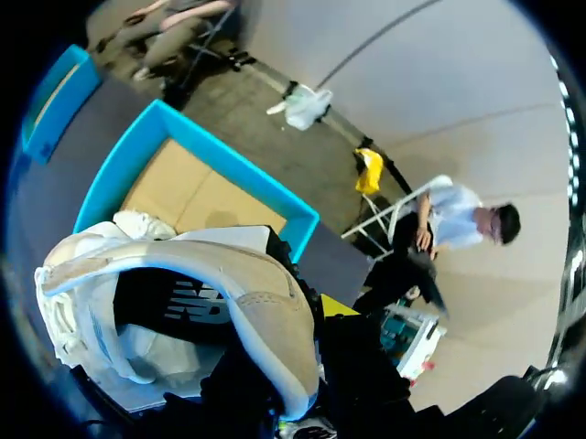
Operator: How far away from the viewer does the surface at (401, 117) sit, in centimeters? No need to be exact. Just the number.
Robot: 115
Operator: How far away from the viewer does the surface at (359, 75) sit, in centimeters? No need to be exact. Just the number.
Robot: 96
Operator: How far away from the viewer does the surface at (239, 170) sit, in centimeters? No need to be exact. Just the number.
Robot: 31
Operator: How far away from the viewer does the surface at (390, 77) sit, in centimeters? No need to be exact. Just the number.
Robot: 86
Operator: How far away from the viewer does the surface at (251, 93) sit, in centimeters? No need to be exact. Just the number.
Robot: 117
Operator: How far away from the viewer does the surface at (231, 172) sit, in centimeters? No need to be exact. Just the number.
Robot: 34
